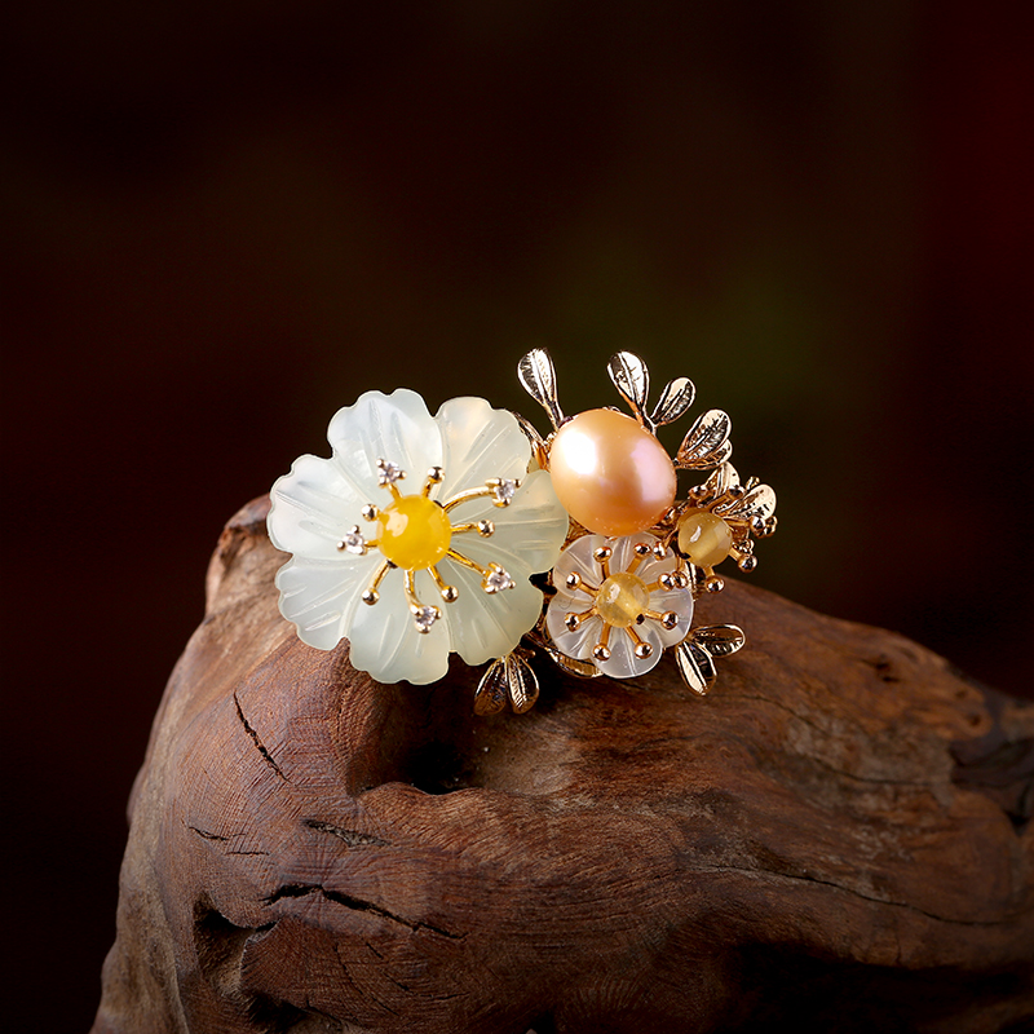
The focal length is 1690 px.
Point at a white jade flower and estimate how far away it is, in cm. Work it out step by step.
Pixel: (416, 537)
Edges: (300, 635), (527, 441)
Span in pixels = √((527 − 300)² + (635 − 441)²) = 299 px
Real span ≈ 2.4 cm
Depth = focal length × real span ÷ span in pixels = 1690 × 2.4 ÷ 299 = 13.6 cm
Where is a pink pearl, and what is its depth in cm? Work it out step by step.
Pixel: (610, 473)
Edges: (564, 424), (657, 520)
Span in pixels = √((657 − 564)² + (520 − 424)²) = 134 px
Real span ≈ 1.1 cm
Depth = focal length × real span ÷ span in pixels = 1690 × 1.1 ÷ 134 = 13.9 cm
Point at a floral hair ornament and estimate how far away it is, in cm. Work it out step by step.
Pixel: (517, 535)
Edges: (273, 543), (773, 527)
Span in pixels = √((773 − 273)² + (543 − 527)²) = 500 px
Real span ≈ 4.0 cm
Depth = focal length × real span ÷ span in pixels = 1690 × 4.0 ÷ 500 = 13.5 cm
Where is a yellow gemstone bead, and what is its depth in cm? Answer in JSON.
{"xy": [414, 533], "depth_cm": 13.1}
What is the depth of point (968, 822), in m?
0.160
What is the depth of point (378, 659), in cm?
13.3
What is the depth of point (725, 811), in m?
0.143
